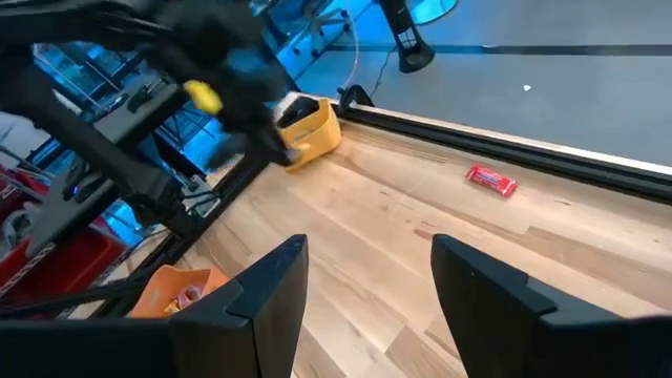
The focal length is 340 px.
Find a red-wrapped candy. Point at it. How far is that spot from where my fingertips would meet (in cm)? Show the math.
Where the fingertips would meet: pixel (376, 248), depth ≈ 10.9 cm
Red-wrapped candy: pixel (481, 174), depth ≈ 43.5 cm
Forward = object depth − fingertip depth = 43.5 − 10.9 = 32.6 cm
Right of the fingertips ≈ 16.5 cm
Down from the fingertips ≈ -3.8 cm
Distance = √(forward² + right² + down²) = √(32.6² + 16.5² + (-3.8)²) = 36.7 cm
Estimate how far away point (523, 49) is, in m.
1.87
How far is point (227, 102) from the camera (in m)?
0.40
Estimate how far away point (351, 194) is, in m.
0.55
